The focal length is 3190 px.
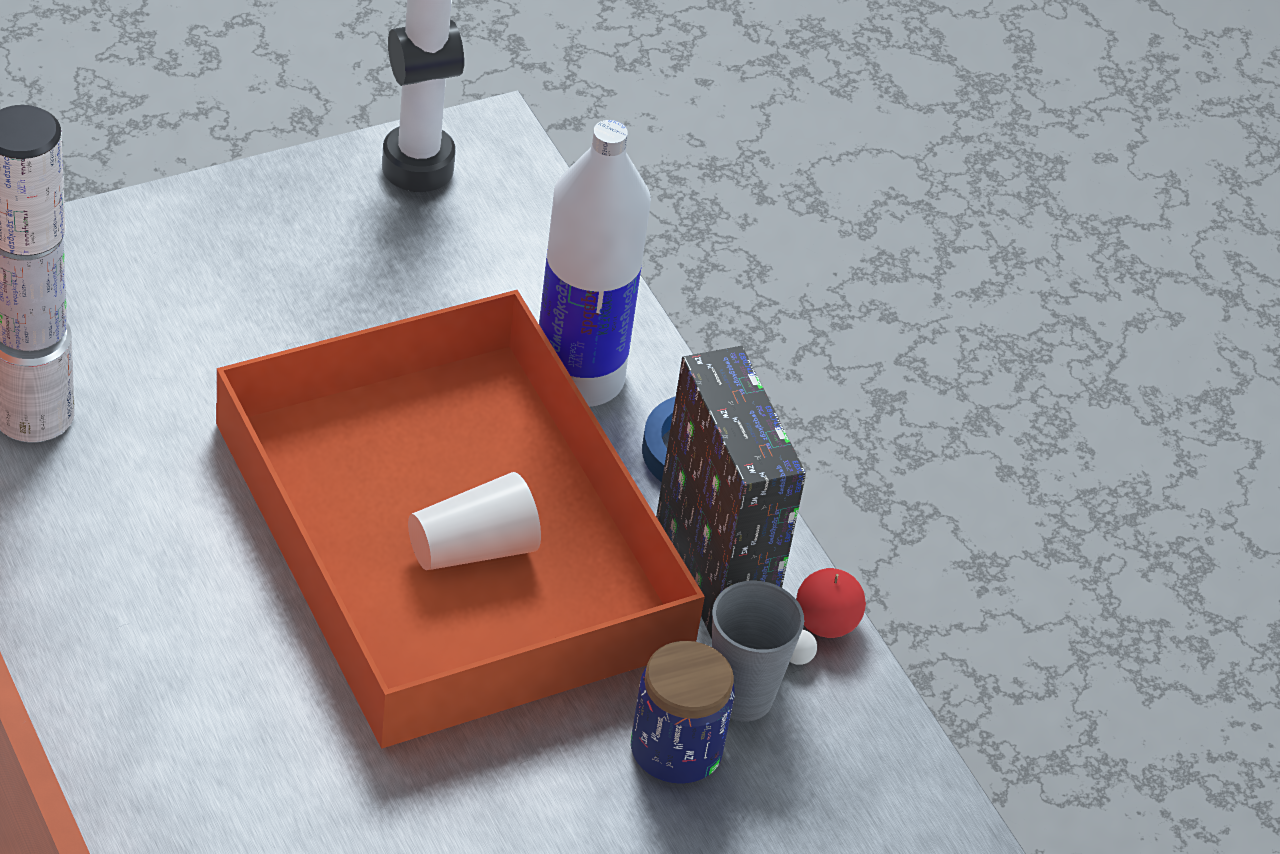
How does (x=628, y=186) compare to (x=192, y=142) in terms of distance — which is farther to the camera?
(x=192, y=142)

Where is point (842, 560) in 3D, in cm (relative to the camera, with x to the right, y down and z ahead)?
(24.3, 16.0, 382.5)

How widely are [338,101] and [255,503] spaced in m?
1.485

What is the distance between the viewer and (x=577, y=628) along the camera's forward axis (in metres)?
2.827

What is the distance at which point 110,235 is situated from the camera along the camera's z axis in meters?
3.104

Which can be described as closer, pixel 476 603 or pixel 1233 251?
pixel 476 603

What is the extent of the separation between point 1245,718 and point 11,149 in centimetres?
172.5

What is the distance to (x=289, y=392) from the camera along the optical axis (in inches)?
116.46

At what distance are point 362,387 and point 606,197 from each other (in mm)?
329

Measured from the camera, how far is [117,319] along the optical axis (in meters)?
3.029

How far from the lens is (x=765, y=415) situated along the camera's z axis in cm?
273.4

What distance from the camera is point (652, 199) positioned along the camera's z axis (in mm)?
4219

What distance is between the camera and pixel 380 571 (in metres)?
2.848

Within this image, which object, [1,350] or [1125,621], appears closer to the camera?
[1,350]

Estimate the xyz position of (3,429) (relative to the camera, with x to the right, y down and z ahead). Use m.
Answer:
(-0.580, 0.002, 2.907)

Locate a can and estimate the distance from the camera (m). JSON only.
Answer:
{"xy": [37, 391], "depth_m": 2.860}

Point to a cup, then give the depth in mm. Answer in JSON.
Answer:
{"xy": [477, 525], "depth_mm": 2815}

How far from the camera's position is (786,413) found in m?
3.980

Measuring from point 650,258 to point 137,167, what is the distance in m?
0.680
